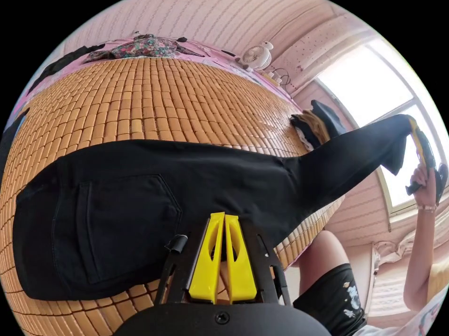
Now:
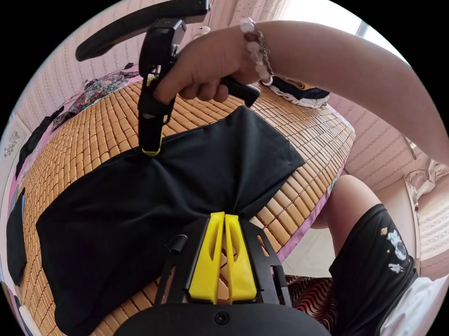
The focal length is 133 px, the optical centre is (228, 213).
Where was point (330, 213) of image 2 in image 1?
[305, 259]
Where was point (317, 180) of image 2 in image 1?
[308, 231]
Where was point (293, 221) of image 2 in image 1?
[286, 259]
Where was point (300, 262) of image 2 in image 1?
hidden
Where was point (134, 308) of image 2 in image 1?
[132, 310]
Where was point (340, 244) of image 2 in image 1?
[307, 285]
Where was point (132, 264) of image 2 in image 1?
[147, 265]
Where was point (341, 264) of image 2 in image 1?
[305, 301]
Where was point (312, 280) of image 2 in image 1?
hidden
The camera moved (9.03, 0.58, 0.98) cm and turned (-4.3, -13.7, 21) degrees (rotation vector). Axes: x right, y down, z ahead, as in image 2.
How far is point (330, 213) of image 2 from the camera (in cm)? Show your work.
Same point in image 1: (305, 259)
Lens distortion: too large to triangulate
Estimated depth ≈ 31.2 cm
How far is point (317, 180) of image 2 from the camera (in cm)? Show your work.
Same point in image 1: (308, 231)
Lens distortion: too large to triangulate
Estimated depth ≈ 25.6 cm
